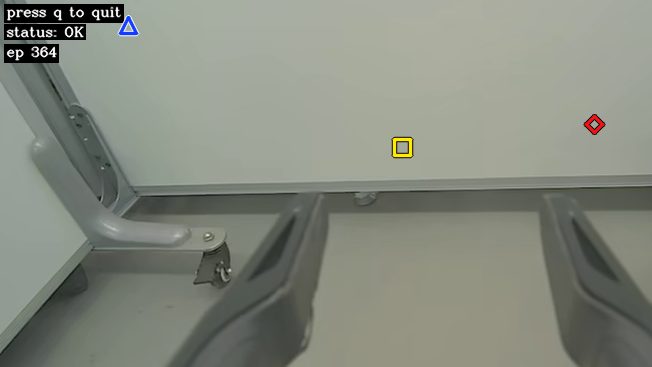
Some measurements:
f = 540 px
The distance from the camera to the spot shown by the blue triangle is 71 cm.
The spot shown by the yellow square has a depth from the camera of 70 cm.
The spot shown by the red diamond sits 60 cm from the camera.
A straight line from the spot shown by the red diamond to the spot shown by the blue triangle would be 59 cm long.
